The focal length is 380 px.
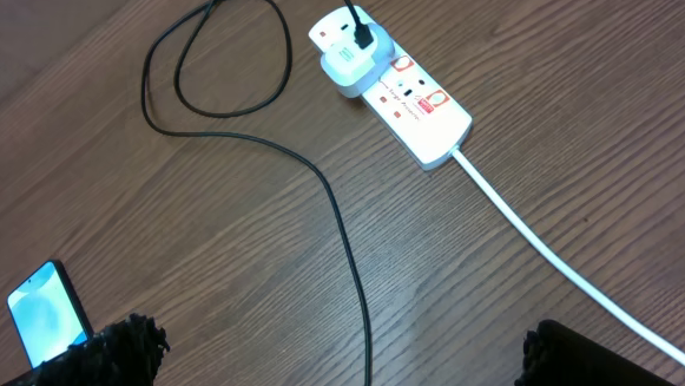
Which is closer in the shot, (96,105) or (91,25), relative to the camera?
(96,105)

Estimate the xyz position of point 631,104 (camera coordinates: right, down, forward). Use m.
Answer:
(0.268, -0.082, 0.349)

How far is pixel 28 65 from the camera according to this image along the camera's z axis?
53.7cm

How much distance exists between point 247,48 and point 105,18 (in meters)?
0.238

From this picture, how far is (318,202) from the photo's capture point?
0.395 m

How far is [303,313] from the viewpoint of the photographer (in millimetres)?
369

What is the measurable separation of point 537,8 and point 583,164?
0.174m

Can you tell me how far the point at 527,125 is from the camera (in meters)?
0.366

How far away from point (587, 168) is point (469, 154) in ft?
0.343

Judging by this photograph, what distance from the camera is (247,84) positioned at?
455 millimetres

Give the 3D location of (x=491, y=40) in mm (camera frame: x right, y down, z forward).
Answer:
(155, -159, 398)

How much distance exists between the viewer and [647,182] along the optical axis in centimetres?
32.9

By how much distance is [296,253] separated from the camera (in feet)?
1.269

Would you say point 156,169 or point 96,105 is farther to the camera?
point 96,105

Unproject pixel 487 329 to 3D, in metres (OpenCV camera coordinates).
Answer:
(0.126, 0.119, 0.328)

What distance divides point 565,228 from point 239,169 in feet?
1.084

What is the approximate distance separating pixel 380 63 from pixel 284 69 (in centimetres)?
13.3

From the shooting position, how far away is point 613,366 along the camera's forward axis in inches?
2.68

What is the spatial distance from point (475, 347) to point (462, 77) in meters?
0.262

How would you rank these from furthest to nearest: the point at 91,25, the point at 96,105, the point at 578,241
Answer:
the point at 91,25, the point at 96,105, the point at 578,241

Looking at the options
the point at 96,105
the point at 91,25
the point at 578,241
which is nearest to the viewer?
the point at 578,241

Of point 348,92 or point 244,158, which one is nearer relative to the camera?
point 348,92

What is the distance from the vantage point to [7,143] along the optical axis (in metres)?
0.526
